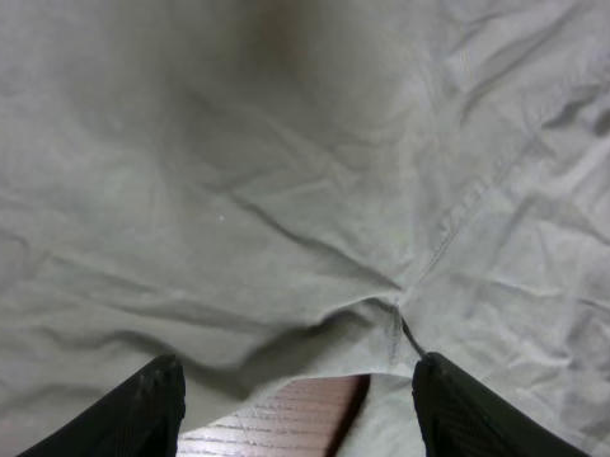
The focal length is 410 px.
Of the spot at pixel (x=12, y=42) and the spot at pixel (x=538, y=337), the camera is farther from the spot at pixel (x=538, y=337).
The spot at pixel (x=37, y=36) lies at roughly 7.3 inches from the camera.
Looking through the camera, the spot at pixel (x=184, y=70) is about 8.0 inches away.
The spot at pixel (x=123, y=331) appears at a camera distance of 7.9 inches.
